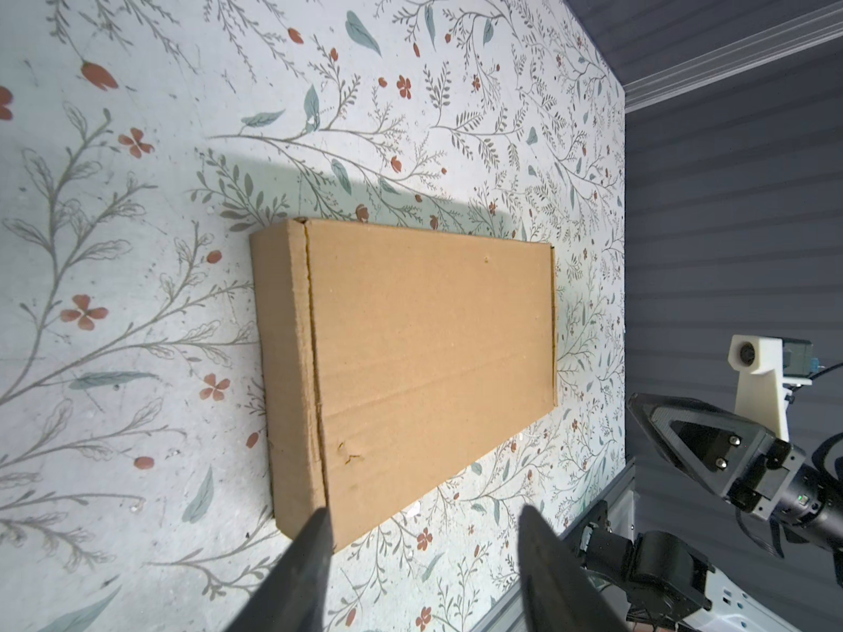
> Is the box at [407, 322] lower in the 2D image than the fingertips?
no
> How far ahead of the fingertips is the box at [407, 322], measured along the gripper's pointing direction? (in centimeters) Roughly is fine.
14
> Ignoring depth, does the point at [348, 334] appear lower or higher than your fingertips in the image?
higher
